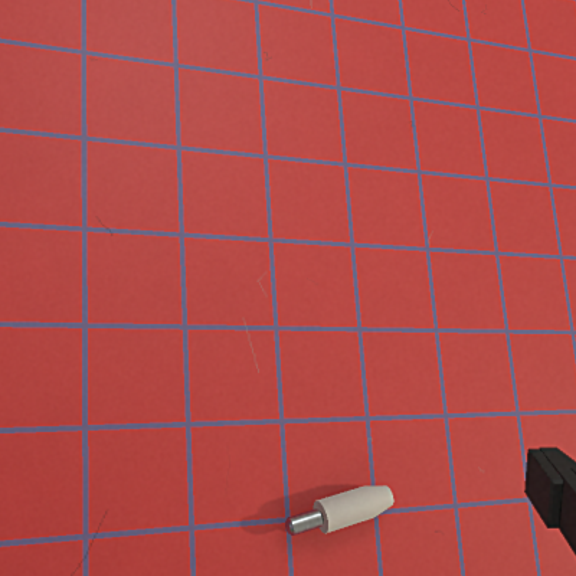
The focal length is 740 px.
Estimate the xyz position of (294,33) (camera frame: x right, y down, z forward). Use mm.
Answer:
(2, -91, 269)

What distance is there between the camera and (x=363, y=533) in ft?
0.747

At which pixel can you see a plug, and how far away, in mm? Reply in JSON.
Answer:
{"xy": [342, 510], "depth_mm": 217}

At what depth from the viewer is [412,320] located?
254 mm

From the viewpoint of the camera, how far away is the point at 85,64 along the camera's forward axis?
23.7 cm

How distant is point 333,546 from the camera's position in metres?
0.223

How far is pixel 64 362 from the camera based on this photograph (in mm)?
210

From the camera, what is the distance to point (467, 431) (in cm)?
25.0

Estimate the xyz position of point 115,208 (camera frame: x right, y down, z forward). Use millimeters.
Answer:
(-53, -24, 228)

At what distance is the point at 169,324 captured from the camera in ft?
0.734

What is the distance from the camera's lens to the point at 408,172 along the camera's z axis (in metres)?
0.270
